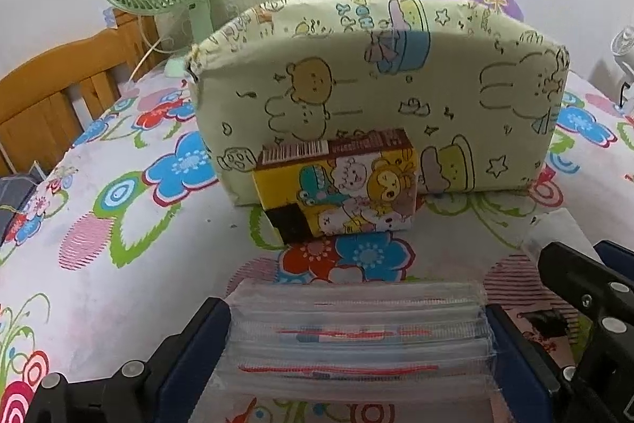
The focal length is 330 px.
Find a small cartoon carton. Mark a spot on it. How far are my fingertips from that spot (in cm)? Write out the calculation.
Where the fingertips would meet: at (350, 296), depth ≈ 13.1 cm
Small cartoon carton: at (357, 184), depth ≈ 14.6 cm
Forward = object depth - fingertip depth = 14.6 - 13.1 = 1.5 cm
Right of the fingertips ≈ 0.3 cm
Down from the fingertips ≈ -4.7 cm
Total distance = √(forward² + right² + down²) = √(1.5² + 0.3² + (-4.7)²) = 4.9 cm
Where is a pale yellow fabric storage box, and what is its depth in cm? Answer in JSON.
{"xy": [467, 78], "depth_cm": 13.8}
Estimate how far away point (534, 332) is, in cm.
12.1
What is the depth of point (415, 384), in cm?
9.3
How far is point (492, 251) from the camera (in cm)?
16.1
